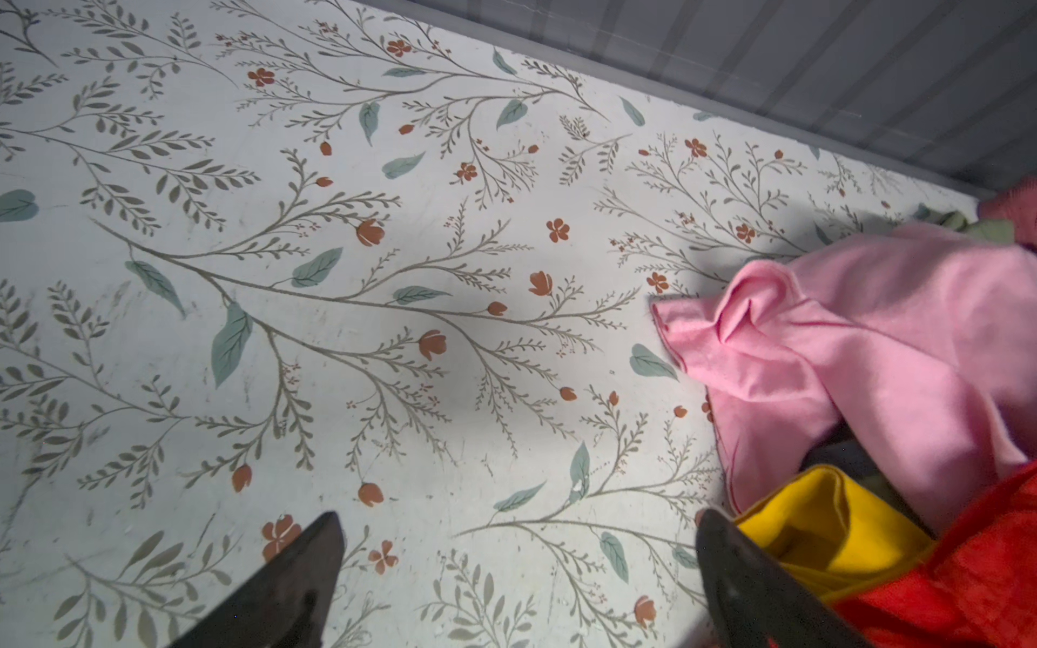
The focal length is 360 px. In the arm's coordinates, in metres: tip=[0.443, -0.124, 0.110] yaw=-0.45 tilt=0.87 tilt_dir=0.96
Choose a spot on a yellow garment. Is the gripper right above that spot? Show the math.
Yellow garment: at (813, 533)
Spot straight below the gripper: (480, 511)
Gap right in the image ≈ 0.161 m
Gap up in the image ≈ -0.012 m
Image right, in the arm's axes = (cos(yaw), sin(yaw)) = (cos(-0.45), sin(-0.45)) = (0.900, -0.435)
Image up, in the arm's axes = (-sin(yaw), cos(yaw)) = (0.435, 0.900)
Move = gap right × image right + gap up × image up = 0.161 × (0.900, -0.435) + (-0.012) × (0.435, 0.900) = (0.140, -0.081) m
Target = tip + move = (0.443, -0.124) + (0.140, -0.081) = (0.583, -0.205) m
Distance to move = √(0.140² + (-0.081)²) = 0.162 m
Lined up (within 0.02 m)? 0.162 ≥ 0.02, so no
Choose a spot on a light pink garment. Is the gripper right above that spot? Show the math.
Light pink garment: at (870, 347)
Spot straight below the gripper: (480, 511)
Gap right in the image ≈ 0.170 m
Gap up in the image ≈ 0.063 m
Image right, in the arm's axes = (cos(yaw), sin(yaw)) = (cos(-0.45), sin(-0.45)) = (0.900, -0.435)
Image up, in the arm's axes = (-sin(yaw), cos(yaw)) = (0.435, 0.900)
Move = gap right × image right + gap up × image up = 0.170 × (0.900, -0.435) + 0.063 × (0.435, 0.900) = (0.180, -0.017) m
Target = tip + move = (0.443, -0.124) + (0.180, -0.017) = (0.623, -0.141) m
Distance to move = √(0.180² + (-0.017)²) = 0.181 m
Lined up (within 0.02 m)? 0.181 ≥ 0.02, so no
